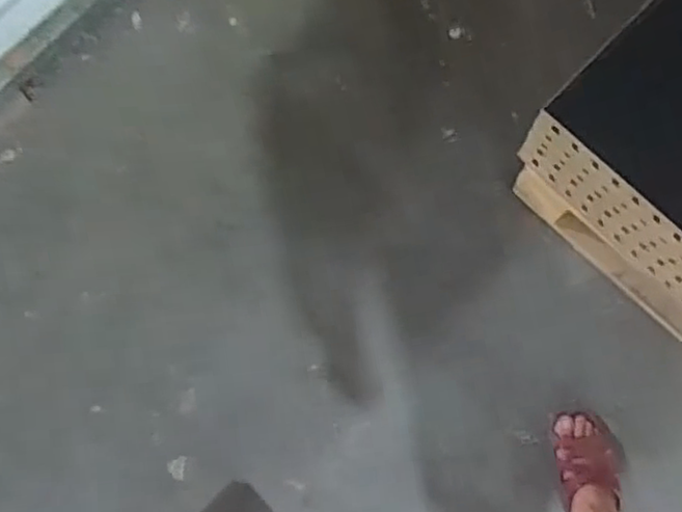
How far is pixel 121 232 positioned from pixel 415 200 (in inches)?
20.04

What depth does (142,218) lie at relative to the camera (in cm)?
121.8

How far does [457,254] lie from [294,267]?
0.270 metres

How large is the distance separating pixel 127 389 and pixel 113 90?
50.7 cm

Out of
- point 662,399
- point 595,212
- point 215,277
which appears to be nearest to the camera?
point 595,212

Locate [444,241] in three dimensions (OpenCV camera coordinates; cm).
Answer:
(17.1, -2.2, 111.2)

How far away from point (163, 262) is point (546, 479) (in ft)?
2.394

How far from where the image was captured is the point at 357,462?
3.596 feet

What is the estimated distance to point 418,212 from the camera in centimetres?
111.8

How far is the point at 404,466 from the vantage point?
1093mm

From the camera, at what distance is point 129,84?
122.1cm

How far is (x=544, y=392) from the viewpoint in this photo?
108.3cm

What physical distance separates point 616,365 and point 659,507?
0.749 ft

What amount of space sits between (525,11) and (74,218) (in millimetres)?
840

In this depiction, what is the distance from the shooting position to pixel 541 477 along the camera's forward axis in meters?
1.059

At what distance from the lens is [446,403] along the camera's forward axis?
1.103 m

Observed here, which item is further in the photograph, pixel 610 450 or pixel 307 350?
pixel 307 350

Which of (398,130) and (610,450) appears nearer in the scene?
(610,450)

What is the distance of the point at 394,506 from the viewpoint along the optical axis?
3.549 feet

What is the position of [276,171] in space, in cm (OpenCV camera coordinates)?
(-10.6, -14.1, 118.6)

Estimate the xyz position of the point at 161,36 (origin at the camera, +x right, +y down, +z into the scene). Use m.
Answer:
(-0.302, -0.371, 1.211)

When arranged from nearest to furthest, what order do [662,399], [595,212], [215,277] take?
[595,212], [662,399], [215,277]

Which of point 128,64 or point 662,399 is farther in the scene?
point 128,64
